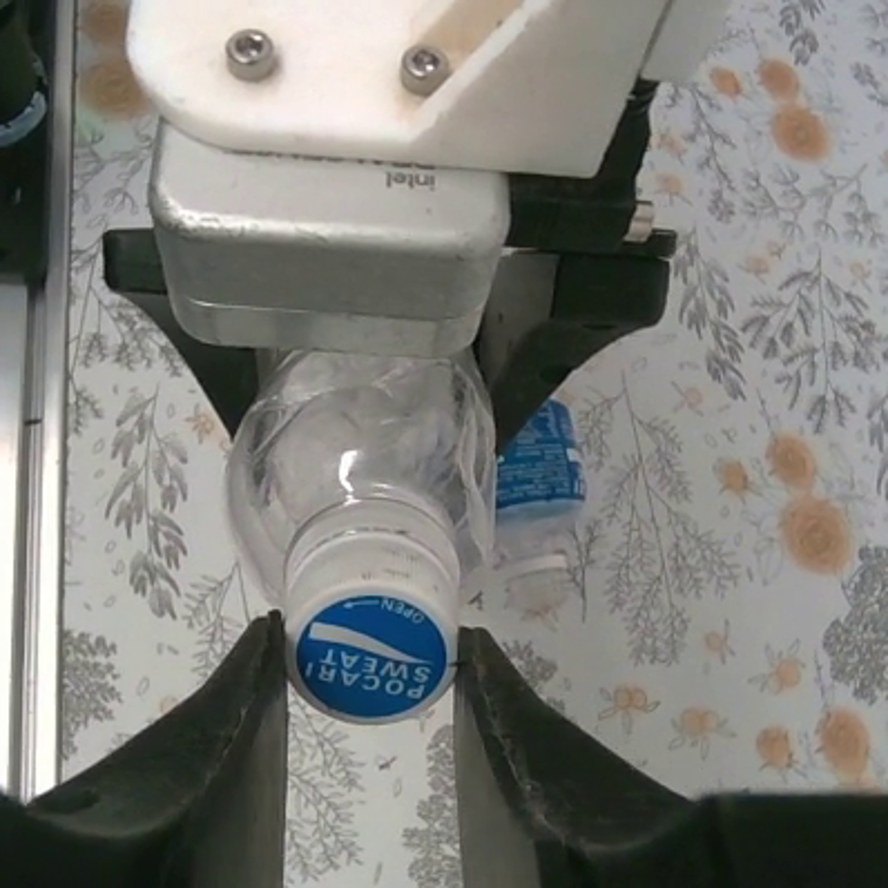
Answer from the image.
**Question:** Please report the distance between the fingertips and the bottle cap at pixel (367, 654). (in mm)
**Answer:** 14 mm in a straight line.

